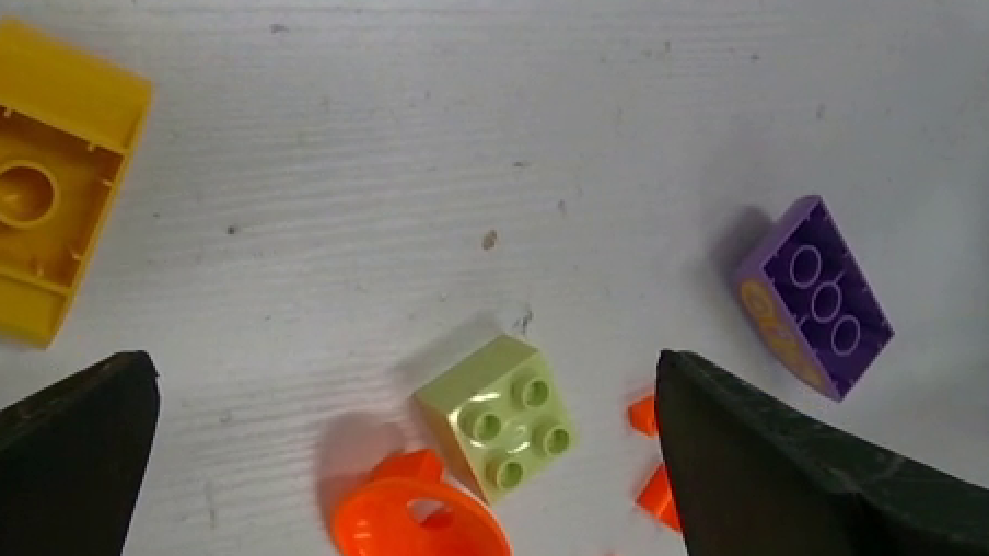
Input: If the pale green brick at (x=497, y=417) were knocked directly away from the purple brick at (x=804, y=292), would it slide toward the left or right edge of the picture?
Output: Left.
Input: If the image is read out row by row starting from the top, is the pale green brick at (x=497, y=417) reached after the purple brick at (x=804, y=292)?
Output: Yes.
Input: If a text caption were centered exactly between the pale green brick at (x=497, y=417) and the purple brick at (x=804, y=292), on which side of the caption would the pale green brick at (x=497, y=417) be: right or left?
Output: Left.
